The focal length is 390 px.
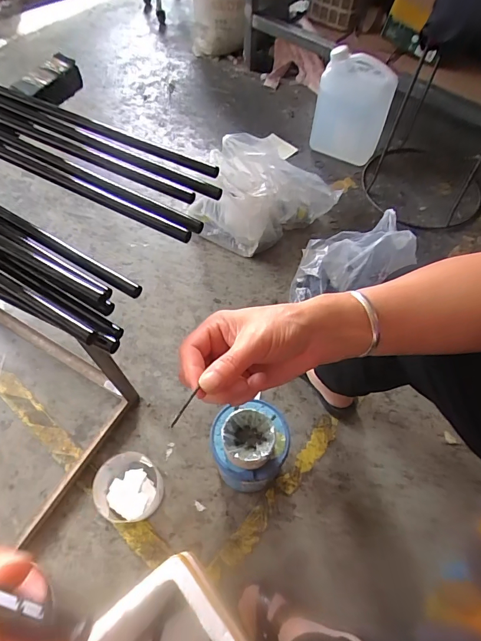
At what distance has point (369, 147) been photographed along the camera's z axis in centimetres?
117.3

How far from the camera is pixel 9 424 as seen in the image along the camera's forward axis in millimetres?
804

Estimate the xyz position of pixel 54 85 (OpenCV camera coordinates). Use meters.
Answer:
(-0.203, -0.257, 0.429)

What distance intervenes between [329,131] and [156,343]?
2.596 ft

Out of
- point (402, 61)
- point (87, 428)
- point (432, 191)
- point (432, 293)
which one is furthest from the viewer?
point (402, 61)

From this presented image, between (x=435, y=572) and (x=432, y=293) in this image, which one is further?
(x=435, y=572)

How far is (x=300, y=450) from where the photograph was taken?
77.2 centimetres

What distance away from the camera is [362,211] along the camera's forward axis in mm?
1127

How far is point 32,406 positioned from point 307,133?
115.0cm

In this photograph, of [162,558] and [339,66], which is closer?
[162,558]

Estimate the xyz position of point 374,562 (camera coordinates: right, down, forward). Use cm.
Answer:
(22.9, 41.6, 67.5)

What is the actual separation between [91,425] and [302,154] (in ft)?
3.25

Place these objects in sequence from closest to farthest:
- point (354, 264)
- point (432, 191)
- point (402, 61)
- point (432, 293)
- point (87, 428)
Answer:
point (432, 293), point (87, 428), point (354, 264), point (432, 191), point (402, 61)

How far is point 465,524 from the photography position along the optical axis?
0.72 meters

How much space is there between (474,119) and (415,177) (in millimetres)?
257

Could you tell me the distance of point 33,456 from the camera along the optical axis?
2.527ft

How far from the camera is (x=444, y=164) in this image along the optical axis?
125.8 cm

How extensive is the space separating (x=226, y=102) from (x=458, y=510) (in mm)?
1388

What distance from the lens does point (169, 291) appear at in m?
0.96

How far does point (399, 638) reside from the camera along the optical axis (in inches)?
23.41

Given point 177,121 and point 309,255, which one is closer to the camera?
point 309,255

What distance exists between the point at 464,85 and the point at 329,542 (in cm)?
126.1

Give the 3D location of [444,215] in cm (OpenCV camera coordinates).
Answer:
(57.2, -29.5, 110.1)
